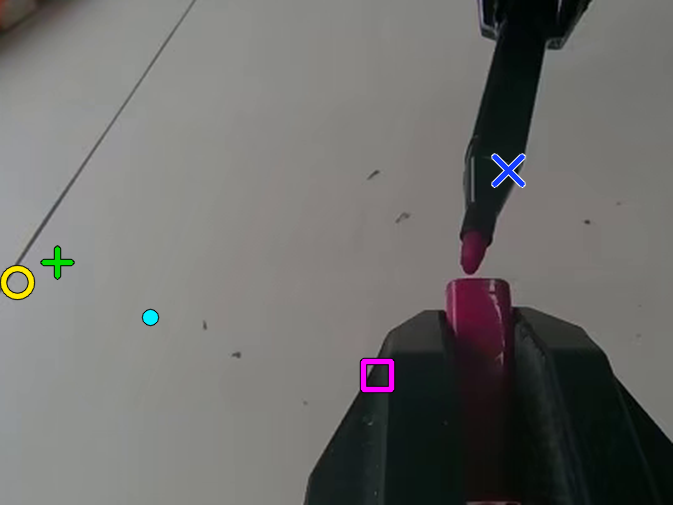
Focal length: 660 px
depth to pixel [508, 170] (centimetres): 12.0
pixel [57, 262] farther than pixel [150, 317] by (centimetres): 3.8
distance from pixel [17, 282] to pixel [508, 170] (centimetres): 21.7
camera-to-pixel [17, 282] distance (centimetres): 26.9
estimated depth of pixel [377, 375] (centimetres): 7.7
